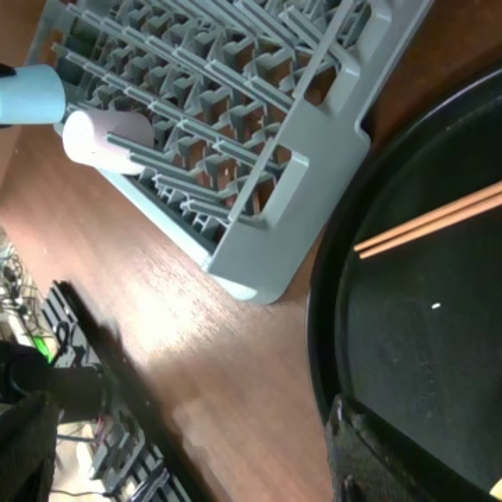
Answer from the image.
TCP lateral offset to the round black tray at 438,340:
17.3 centimetres to the right.
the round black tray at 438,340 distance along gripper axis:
18.8 centimetres.
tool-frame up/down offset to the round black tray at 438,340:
11.7 centimetres down.
